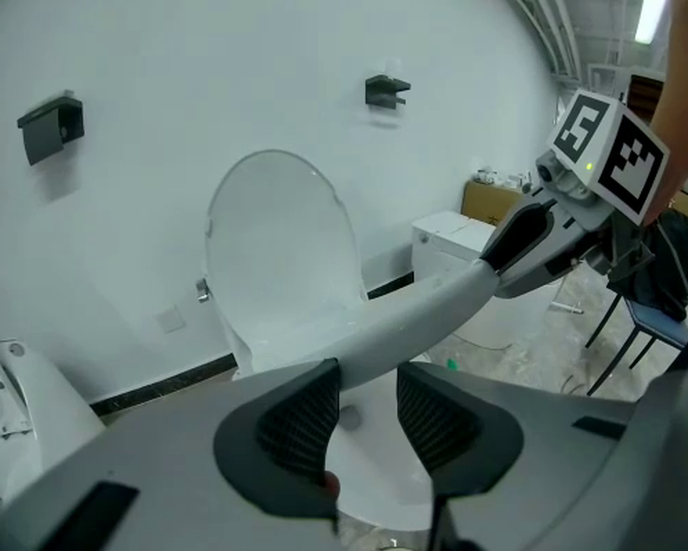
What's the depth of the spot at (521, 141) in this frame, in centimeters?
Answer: Its depth is about 152.1 cm.
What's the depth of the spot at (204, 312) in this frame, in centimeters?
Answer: I'd say 72.2 cm.
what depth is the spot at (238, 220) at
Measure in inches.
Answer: Roughly 15.3 in.
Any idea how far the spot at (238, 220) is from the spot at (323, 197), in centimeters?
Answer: About 19.2 cm, straight-line.
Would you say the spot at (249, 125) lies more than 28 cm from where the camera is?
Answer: yes
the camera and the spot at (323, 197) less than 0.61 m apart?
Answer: yes
